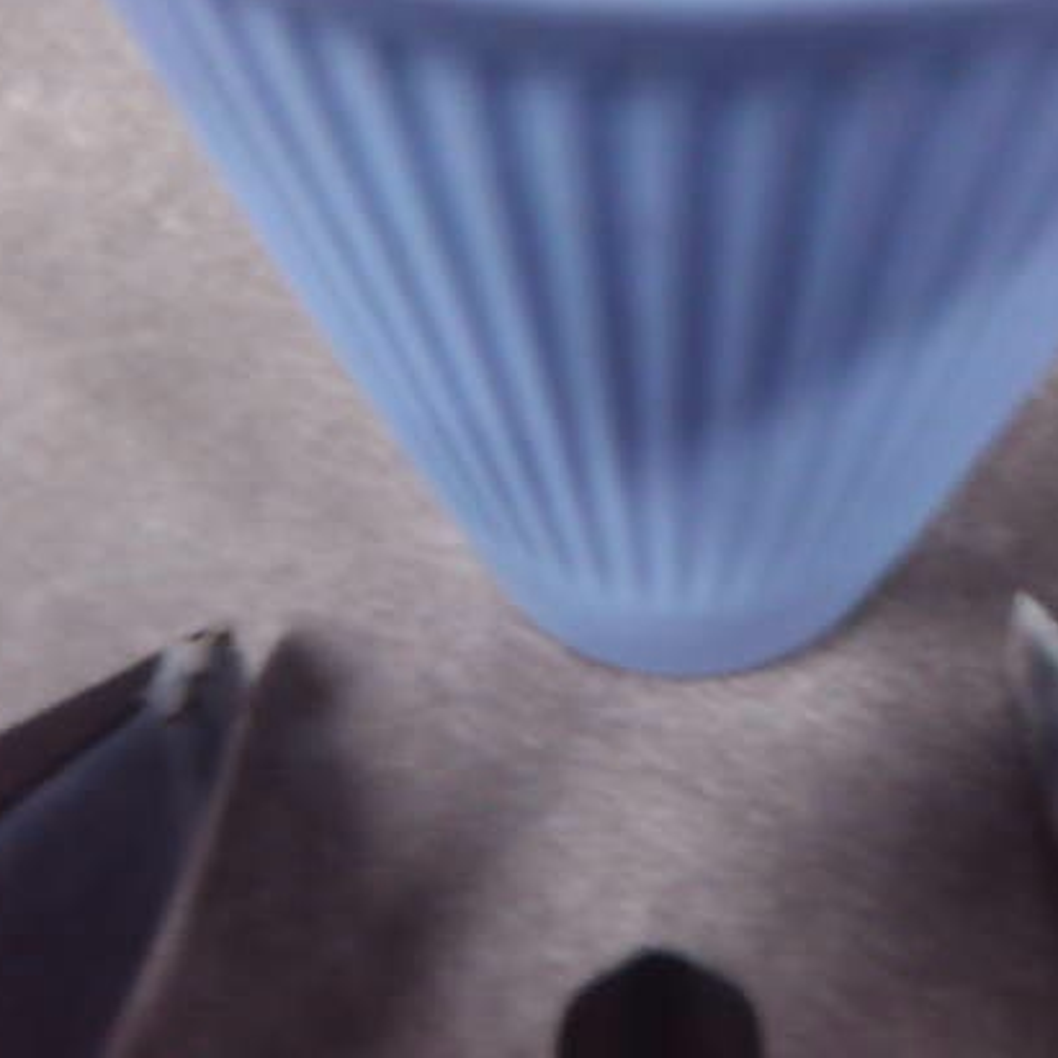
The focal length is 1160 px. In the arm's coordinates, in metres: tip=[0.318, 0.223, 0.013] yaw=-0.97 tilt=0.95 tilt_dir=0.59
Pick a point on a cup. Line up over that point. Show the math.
Cup: at (698, 287)
Where the gripper would land: (639, 660)
Offset right in the image ~ 0.001 m
Offset up in the image ~ -0.018 m (measured parallel to the ground, though from here the point appears above the landing spot)
Image right, in the arm's axes = (cos(yaw), sin(yaw)) = (cos(-0.97), sin(-0.97)) = (0.565, -0.825)
Image up, in the arm's axes = (-sin(yaw), cos(yaw)) = (0.825, 0.565)
Move = offset right * image right + offset up * image up = 0.001 * (0.565, -0.825) + (-0.018) * (0.825, 0.565) = (-0.014, -0.011) m
Target = tip + move = (0.318, 0.223) + (-0.014, -0.011) = (0.304, 0.212) m
Distance to move = sqrt((-0.014)**2 + (-0.011)**2) = 0.018 m
Lined up to begin with (within 0.02 m)? 0.018 < 0.02, so yes
